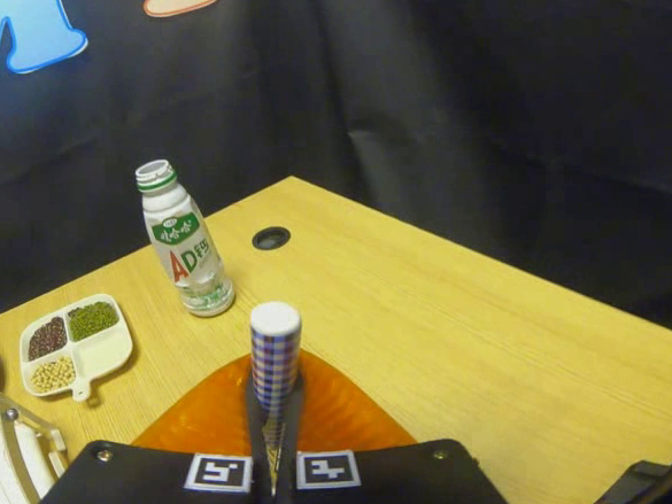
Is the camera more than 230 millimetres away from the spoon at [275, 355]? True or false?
false
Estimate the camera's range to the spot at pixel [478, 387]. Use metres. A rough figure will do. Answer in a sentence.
The spot at pixel [478, 387] lies at roughly 0.30 metres from the camera.
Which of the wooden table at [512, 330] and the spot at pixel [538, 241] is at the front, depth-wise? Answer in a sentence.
Measured from the camera, the closer of the wooden table at [512, 330] and the spot at pixel [538, 241] is the wooden table at [512, 330].
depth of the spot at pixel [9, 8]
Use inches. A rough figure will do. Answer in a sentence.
Relative to the camera, the spot at pixel [9, 8] sits at a depth of 12 inches.
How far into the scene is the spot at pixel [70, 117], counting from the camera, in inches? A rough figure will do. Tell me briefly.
The spot at pixel [70, 117] sits 19 inches from the camera.
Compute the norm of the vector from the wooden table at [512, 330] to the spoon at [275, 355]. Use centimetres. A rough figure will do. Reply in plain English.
Straight-line distance, the wooden table at [512, 330] to the spoon at [275, 355]: 32 centimetres.
